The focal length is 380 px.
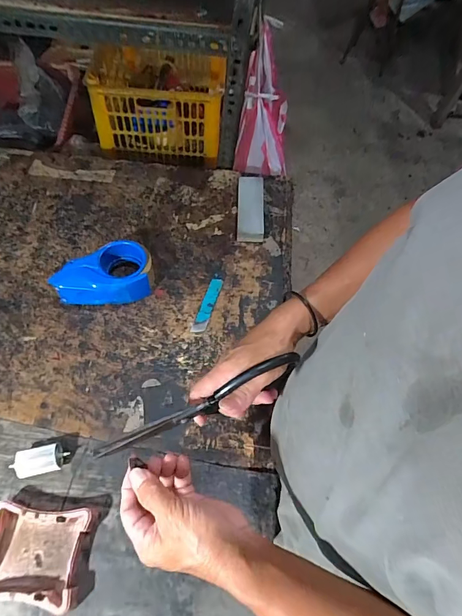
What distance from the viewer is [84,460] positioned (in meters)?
0.527

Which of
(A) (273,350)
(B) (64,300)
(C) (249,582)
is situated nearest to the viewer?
(C) (249,582)

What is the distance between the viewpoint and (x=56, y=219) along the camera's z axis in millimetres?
732

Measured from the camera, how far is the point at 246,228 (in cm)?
72.1

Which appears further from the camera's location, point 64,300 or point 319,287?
point 64,300

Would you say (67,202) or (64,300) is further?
(67,202)

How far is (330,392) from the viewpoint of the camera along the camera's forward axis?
0.330m

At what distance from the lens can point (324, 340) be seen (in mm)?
375

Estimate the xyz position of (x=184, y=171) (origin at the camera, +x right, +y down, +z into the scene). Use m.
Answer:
(-0.101, -0.297, 0.825)

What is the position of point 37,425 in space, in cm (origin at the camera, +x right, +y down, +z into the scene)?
(-28.1, 17.1, 55.1)

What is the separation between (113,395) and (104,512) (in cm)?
15.7

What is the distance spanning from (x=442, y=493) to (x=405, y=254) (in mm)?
149

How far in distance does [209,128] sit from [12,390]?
69.4 cm

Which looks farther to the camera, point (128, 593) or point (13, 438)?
point (13, 438)

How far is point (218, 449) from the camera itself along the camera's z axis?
0.547m

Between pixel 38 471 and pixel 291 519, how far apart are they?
337 mm

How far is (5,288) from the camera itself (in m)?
0.657

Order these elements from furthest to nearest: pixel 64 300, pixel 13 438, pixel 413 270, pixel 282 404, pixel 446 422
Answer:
pixel 64 300 → pixel 13 438 → pixel 282 404 → pixel 413 270 → pixel 446 422

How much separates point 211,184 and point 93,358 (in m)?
0.432

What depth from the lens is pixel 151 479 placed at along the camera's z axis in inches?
13.66

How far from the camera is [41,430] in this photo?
21.54 inches

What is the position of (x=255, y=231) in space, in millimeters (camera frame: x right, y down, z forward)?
(46, -147, 722)

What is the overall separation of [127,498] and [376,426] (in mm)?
236
